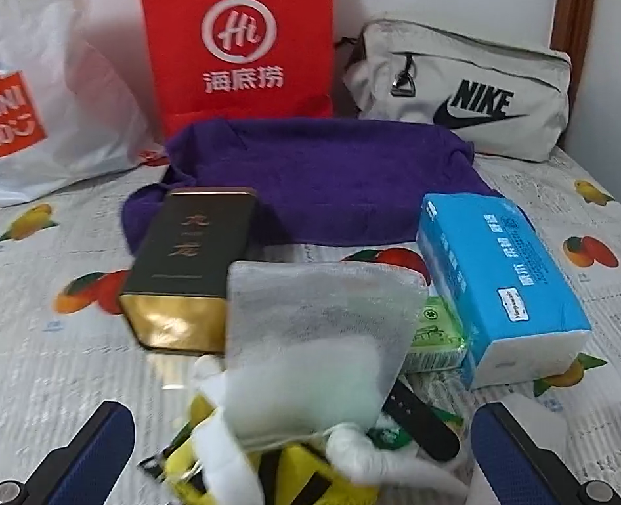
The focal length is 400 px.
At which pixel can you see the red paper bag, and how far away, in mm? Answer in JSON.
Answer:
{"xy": [234, 30], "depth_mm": 426}

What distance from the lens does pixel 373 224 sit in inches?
13.89

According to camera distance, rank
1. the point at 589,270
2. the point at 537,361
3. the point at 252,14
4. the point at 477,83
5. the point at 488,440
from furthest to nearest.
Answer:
the point at 477,83, the point at 252,14, the point at 589,270, the point at 537,361, the point at 488,440

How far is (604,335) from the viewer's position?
0.283 metres

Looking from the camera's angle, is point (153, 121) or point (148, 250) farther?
point (153, 121)

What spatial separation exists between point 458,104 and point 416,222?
0.794 feet

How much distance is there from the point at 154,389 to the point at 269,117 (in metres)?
0.375

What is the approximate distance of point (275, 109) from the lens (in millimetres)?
500

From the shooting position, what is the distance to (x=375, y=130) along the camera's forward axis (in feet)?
1.664

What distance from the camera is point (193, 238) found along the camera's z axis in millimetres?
270

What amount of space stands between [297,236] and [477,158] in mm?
317

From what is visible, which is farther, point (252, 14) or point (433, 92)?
point (433, 92)

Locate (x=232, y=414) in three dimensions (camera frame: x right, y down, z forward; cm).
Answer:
(-3.7, 7.6, 17.6)

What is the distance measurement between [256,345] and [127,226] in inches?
8.71

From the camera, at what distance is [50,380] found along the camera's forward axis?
245 millimetres

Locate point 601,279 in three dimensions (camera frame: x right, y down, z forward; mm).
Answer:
(302, 20, 339)

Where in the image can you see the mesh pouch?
(317, 339)

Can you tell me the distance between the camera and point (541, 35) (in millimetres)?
619

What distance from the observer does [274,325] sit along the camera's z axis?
0.172m
